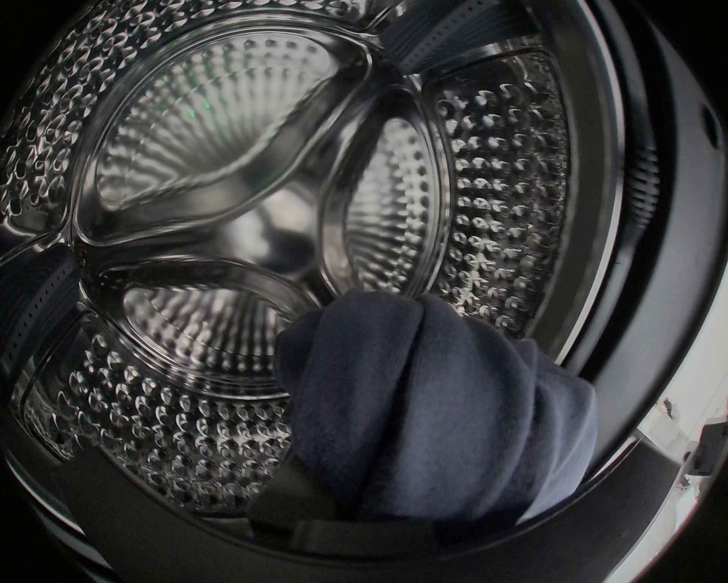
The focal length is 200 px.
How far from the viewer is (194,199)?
13.2 centimetres

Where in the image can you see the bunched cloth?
(424, 395)

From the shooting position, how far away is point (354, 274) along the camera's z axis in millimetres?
240
